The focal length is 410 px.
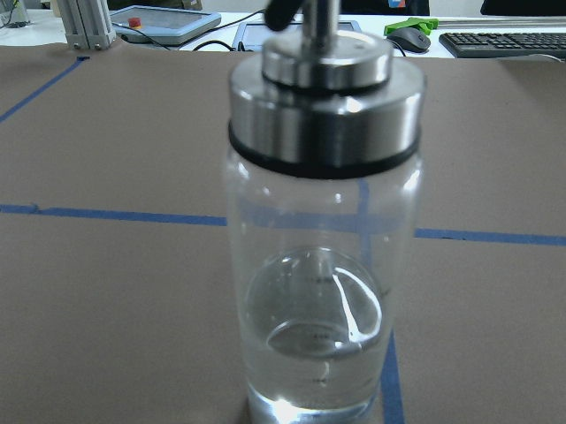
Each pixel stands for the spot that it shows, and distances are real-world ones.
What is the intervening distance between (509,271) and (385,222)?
188 mm

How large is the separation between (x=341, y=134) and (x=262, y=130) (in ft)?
0.063

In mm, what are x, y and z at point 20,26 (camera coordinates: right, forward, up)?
(-735, 1135, 514)

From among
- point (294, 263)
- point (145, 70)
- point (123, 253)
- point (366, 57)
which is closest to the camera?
point (366, 57)

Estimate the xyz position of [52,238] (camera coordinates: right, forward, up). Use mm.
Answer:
(-170, 299, -21)

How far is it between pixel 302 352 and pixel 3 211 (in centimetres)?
29.9

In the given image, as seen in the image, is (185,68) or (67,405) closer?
(67,405)

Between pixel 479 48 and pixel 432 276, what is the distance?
81.9cm

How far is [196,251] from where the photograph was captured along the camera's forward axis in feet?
0.947

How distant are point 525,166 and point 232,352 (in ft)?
1.038

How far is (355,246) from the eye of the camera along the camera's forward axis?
0.405 feet

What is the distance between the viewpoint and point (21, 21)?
113.2cm

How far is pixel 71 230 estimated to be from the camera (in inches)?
12.07

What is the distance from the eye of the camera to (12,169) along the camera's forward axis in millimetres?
373

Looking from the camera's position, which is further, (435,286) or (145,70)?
(145,70)

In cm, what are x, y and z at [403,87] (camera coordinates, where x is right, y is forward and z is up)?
(4.8, 16.5, 5.0)

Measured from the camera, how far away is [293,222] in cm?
11.3

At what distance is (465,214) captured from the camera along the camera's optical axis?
1.056 ft

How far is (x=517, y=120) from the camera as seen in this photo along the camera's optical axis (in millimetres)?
449

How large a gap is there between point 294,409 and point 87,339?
0.450ft

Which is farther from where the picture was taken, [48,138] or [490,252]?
[48,138]

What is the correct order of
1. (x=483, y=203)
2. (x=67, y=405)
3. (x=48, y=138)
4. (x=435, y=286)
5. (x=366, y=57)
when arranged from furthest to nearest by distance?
1. (x=48, y=138)
2. (x=483, y=203)
3. (x=435, y=286)
4. (x=67, y=405)
5. (x=366, y=57)

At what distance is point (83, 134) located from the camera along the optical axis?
1.388ft
